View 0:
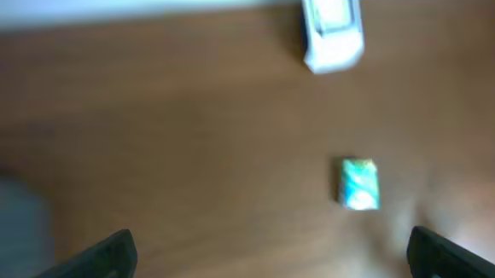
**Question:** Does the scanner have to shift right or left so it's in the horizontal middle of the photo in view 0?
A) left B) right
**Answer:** A) left

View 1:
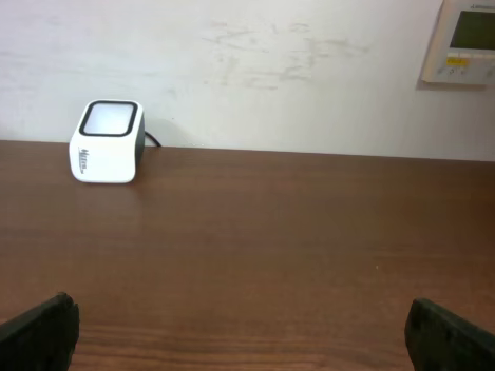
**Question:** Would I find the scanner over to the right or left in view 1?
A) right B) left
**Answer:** B) left

